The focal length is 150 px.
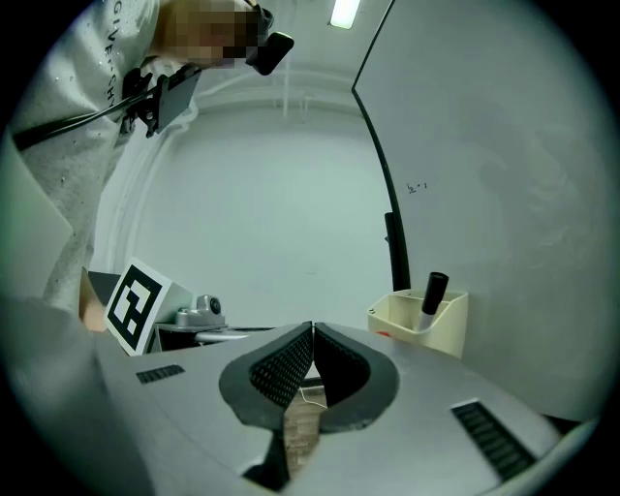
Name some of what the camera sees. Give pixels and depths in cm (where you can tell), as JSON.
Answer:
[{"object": "black-capped whiteboard marker", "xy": [433, 295], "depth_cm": 11.0}, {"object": "cream plastic open-topped holder box", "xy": [448, 328]}]

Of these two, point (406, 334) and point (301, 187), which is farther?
point (301, 187)

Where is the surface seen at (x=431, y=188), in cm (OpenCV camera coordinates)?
(21.3, -10.3, 20.5)

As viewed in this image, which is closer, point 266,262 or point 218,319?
point 218,319

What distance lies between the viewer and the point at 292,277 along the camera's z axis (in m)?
1.349

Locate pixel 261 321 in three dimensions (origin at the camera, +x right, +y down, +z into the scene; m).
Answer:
(-0.463, 0.694, 1.238)

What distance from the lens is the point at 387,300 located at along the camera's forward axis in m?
0.239

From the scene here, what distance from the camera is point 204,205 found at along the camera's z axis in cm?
134.7

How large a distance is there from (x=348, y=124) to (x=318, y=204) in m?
1.698

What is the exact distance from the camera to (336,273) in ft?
4.685

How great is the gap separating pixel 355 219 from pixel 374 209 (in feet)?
1.043

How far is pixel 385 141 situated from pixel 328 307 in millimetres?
1358

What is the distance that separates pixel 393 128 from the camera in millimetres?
273

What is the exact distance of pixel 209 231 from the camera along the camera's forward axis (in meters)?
1.309

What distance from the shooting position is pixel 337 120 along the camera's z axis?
6.333 feet

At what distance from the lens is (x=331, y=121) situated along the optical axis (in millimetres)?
1903

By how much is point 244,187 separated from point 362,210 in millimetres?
1354

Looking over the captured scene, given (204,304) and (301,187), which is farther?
(301,187)
